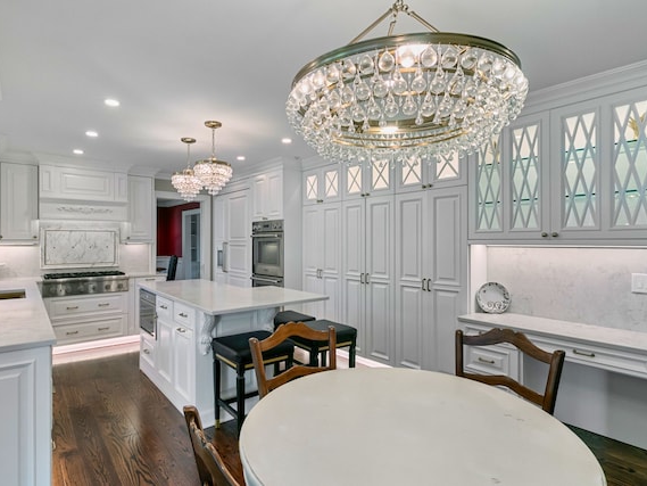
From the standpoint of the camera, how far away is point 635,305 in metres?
2.53

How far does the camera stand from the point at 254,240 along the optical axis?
550cm

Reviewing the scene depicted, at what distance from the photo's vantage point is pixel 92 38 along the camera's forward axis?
6.78 ft

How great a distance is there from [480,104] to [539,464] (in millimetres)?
1225

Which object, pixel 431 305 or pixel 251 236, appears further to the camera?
pixel 251 236

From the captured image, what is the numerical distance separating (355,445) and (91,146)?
15.3 ft

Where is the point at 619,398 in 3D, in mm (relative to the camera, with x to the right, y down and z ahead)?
(2044, 1077, 2623)

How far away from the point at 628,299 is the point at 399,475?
247 cm

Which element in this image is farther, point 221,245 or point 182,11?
point 221,245

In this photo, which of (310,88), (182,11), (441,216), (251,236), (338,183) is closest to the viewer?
(310,88)

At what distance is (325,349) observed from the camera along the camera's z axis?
281 cm

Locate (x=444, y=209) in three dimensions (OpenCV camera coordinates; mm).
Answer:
(1069, -293, 3358)

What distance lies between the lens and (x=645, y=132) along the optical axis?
2.31m

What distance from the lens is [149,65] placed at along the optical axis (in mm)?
2370

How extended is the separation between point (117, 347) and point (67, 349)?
0.55 meters

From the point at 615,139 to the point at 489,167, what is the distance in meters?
0.83

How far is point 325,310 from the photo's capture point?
179 inches

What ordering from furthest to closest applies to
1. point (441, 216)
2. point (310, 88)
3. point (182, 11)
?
point (441, 216)
point (182, 11)
point (310, 88)

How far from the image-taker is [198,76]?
2.54m

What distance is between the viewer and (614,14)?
182 centimetres

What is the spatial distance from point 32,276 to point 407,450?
5.72m

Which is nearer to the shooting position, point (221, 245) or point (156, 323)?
point (156, 323)

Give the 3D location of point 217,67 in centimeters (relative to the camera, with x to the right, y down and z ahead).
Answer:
(-68, -112, 241)
